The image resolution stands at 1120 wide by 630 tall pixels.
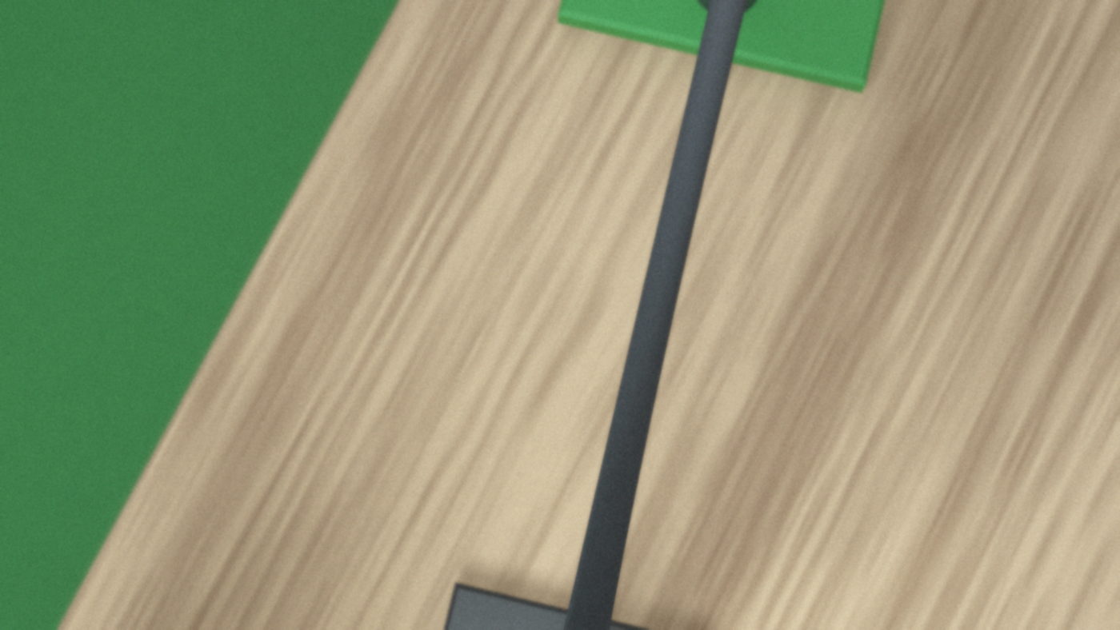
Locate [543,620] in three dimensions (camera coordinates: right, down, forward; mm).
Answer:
(-6, 111, 691)

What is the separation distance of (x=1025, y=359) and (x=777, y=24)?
159 mm

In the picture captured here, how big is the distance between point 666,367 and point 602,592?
0.934 ft

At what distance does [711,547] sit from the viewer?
2.327 ft

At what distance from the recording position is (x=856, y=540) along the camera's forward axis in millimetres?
709

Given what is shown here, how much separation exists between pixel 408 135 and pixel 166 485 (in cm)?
16.2

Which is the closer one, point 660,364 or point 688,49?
point 660,364

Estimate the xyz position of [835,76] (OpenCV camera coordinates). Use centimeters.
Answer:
(10.5, -9.1, 72.1)

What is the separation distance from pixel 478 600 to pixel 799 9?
0.834ft

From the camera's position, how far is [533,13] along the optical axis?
2.424ft

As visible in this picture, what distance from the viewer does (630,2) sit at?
72.4 cm

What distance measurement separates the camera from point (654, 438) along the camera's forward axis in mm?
715

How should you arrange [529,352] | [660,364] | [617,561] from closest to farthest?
1. [617,561]
2. [660,364]
3. [529,352]

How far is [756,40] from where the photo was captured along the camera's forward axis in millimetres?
721

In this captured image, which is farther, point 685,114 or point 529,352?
point 529,352

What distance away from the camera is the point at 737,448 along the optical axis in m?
0.714

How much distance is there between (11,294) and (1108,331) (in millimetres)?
1166

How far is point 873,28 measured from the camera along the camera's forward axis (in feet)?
2.369

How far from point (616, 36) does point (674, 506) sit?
7.20 inches

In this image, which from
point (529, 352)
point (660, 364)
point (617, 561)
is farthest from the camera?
point (529, 352)

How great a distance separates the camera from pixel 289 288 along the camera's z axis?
0.724m

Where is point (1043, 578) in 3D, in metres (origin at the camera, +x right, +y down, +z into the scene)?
(0.181, 0.099, 0.707)
